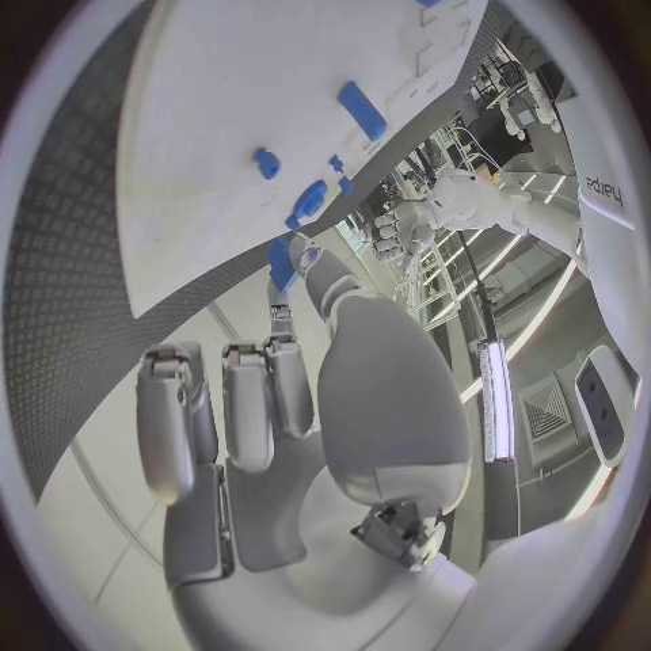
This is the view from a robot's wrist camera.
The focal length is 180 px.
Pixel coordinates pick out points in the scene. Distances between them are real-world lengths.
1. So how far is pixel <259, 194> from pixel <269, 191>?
~1.3 cm.
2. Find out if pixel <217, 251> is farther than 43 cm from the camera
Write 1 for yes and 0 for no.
0
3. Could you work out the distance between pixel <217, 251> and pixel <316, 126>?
~14.4 cm.
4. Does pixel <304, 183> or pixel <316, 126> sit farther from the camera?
Pixel <304, 183>.
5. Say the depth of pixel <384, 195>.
~165.4 cm.
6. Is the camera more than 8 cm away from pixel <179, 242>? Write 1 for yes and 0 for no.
1
